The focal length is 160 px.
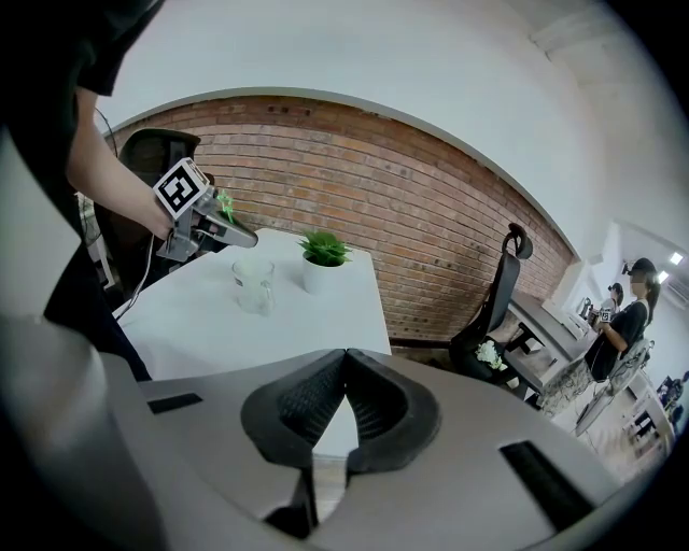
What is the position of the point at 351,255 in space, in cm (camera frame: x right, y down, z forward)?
(3.1, -7.7, 77.7)

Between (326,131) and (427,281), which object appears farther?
(427,281)

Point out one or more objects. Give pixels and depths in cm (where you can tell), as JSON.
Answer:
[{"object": "brick wall", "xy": [408, 215], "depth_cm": 83.3}, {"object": "cup", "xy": [255, 285], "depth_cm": 27.7}, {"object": "stick", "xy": [225, 202]}]

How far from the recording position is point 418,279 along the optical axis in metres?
1.01

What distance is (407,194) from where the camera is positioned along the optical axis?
2.569 ft

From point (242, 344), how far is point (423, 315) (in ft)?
4.04

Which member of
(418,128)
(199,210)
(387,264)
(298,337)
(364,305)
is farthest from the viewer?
(387,264)

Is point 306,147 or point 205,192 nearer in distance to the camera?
point 205,192

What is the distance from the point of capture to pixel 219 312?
285 millimetres

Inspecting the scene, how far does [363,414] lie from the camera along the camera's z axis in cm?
8.6

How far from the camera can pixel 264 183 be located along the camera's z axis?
74.2 cm

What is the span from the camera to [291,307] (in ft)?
1.20

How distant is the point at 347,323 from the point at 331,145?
0.80 metres

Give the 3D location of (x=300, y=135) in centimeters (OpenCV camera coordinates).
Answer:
(-21.6, -67.0, 64.5)

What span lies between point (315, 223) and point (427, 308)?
3.237 ft

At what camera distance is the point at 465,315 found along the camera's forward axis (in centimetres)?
118.7

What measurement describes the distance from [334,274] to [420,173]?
2.447ft

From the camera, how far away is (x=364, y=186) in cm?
76.8
